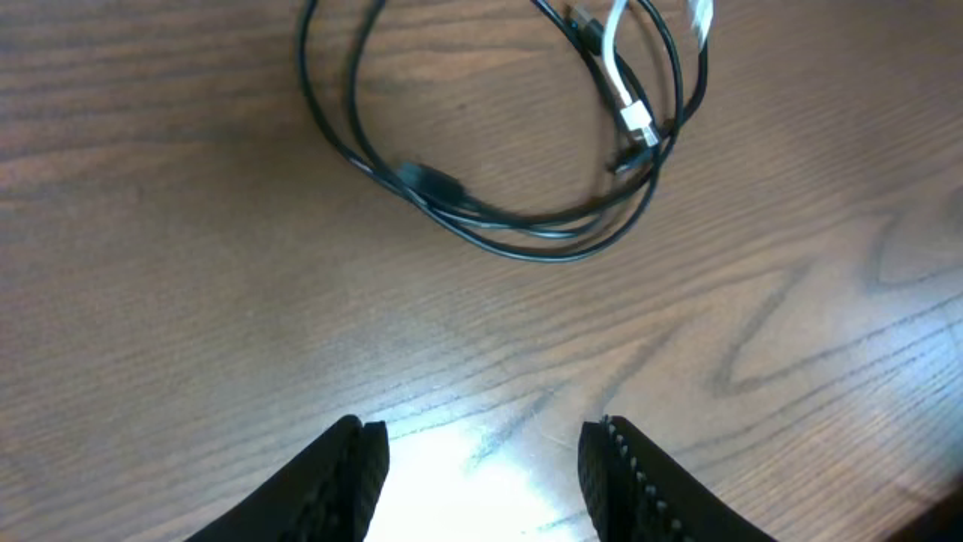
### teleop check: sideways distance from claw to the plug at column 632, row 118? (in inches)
Right 3.5 inches.

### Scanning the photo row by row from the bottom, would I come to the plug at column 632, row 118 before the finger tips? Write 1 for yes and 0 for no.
0.

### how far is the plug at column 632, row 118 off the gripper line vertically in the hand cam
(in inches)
Up 1.0 inches.

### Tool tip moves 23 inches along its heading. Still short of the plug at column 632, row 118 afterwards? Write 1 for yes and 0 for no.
0

